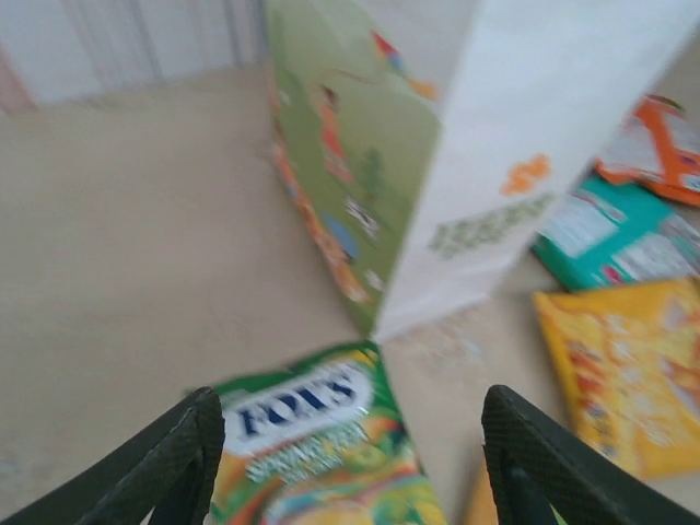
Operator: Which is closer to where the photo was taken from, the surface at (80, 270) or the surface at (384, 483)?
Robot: The surface at (384, 483).
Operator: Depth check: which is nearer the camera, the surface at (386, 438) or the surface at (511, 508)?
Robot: The surface at (511, 508).
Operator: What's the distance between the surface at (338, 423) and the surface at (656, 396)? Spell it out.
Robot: Twenty-two centimetres.
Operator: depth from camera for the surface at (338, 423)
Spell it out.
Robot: Twenty-six centimetres.
